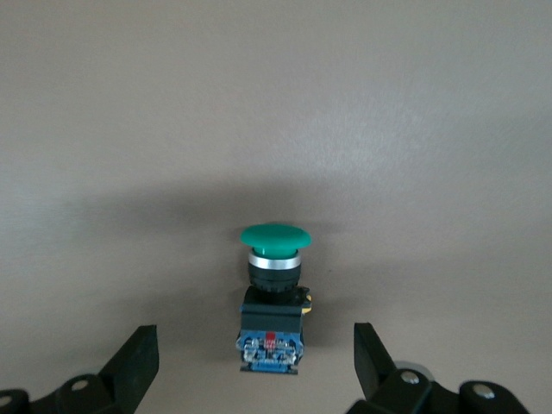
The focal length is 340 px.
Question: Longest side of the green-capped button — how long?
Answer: 4 cm

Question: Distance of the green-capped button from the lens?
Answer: 17 cm

